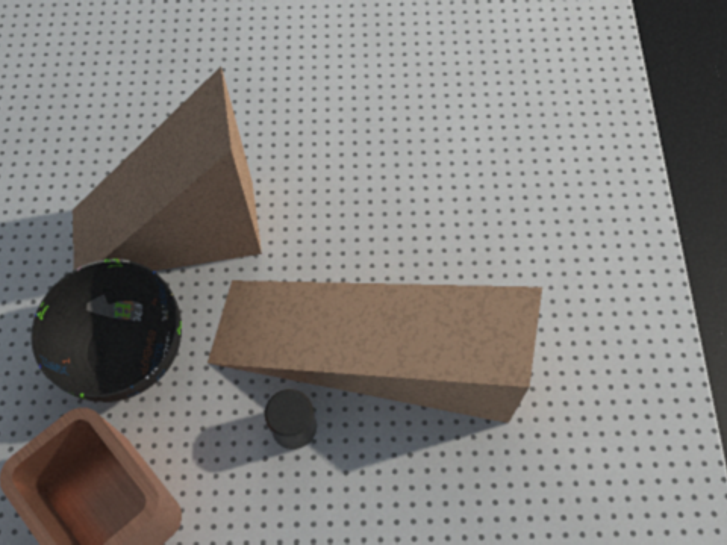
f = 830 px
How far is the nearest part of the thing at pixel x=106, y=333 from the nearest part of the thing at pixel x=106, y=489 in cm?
0.9 centimetres
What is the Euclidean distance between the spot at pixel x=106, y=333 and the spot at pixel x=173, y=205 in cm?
10.1 centimetres
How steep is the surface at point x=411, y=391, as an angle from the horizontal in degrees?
90°
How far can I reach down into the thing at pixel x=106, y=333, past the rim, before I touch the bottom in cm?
3.8 centimetres
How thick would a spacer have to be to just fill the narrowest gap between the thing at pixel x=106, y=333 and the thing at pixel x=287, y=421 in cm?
5.9 centimetres
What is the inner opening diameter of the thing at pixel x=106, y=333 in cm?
7.9 centimetres
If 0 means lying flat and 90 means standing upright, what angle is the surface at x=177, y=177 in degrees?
45°
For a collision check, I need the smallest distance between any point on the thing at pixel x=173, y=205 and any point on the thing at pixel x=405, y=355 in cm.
1.5 centimetres
